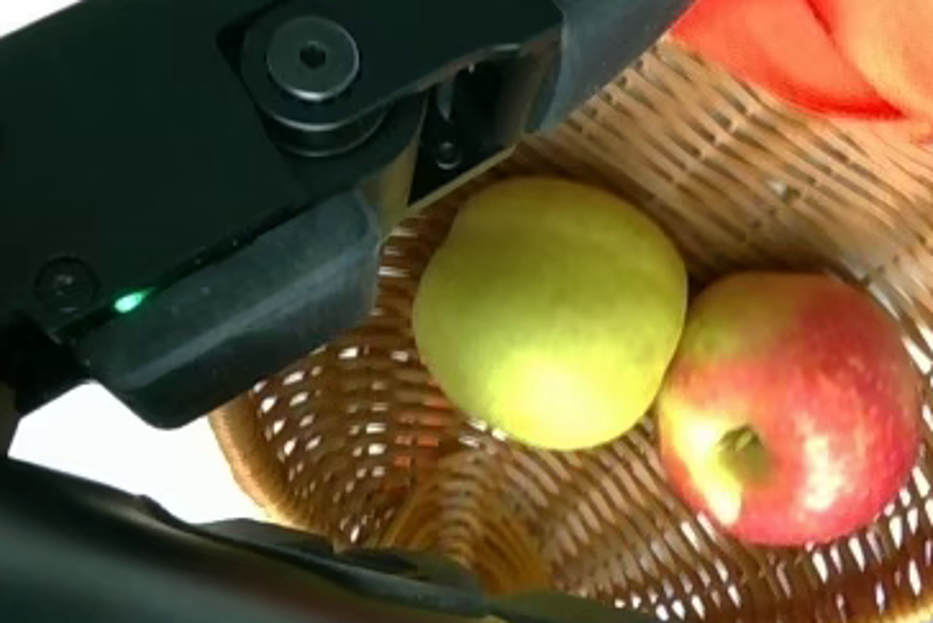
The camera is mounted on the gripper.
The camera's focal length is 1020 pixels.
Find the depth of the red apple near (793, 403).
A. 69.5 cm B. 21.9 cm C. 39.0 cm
B
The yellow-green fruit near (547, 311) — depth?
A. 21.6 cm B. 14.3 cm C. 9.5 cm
A
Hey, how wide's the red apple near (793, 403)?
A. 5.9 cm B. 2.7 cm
A
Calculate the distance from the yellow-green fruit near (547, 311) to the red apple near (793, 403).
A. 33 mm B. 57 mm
B
